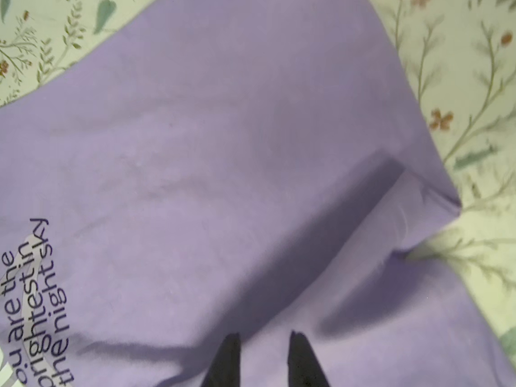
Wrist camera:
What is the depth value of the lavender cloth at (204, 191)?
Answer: It's roughly 22.7 centimetres from the lens.
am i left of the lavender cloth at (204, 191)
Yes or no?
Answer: No.
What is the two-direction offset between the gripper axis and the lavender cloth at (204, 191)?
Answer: It's 4.4 centimetres to the left and 2.4 centimetres down in the gripper's frame.
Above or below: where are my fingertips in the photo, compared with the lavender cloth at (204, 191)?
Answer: The fingertips appear below the lavender cloth at (204, 191) in the photo.
